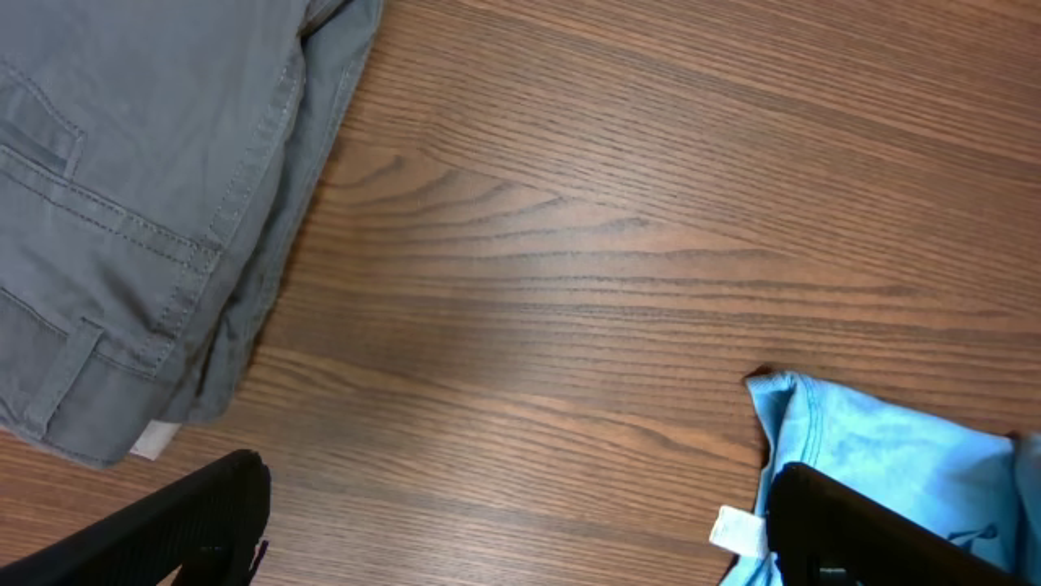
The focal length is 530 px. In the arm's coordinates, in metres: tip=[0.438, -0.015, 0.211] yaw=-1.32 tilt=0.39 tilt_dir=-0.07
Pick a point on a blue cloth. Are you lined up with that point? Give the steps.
Blue cloth: at (949, 472)
Spot straight below the gripper: (473, 320)
Error right in the picture ≈ 0.318 m
Error up in the picture ≈ -0.106 m
Picture right, in the arm's axes = (cos(yaw), sin(yaw)) = (cos(-1.32), sin(-1.32)) = (0.248, -0.969)
Picture up, in the arm's axes = (-sin(yaw), cos(yaw)) = (0.969, 0.248)
Move = error right * picture right + error up * picture up = 0.318 * (0.248, -0.969) + (-0.106) * (0.969, 0.248) = (-0.024, -0.334) m
Goal = tip + move = (0.438, -0.015) + (-0.024, -0.334) = (0.414, -0.349) m
Distance to move = sqrt((-0.024)^2 + (-0.334)^2) = 0.335 m
Lined up (within 0.02 m)? 0.335 >= 0.02, so no
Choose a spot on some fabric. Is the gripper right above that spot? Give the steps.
Fabric: at (174, 100)
Spot straight below the gripper: (473, 320)
Error right in the picture ≈ -0.116 m
Error up in the picture ≈ 0.097 m
Picture right, in the arm's axes = (cos(yaw), sin(yaw)) = (cos(-1.32), sin(-1.32)) = (0.248, -0.969)
Picture up, in the arm's axes = (-sin(yaw), cos(yaw)) = (0.969, 0.248)
Move = error right * picture right + error up * picture up = -0.116 * (0.248, -0.969) + 0.097 * (0.969, 0.248) = (0.065, 0.136) m
Goal = tip + move = (0.438, -0.015) + (0.065, 0.136) = (0.503, 0.121) m
Distance to move = sqrt(0.065^2 + 0.136^2) = 0.151 m
Lined up (within 0.02 m)? 0.151 >= 0.02, so no
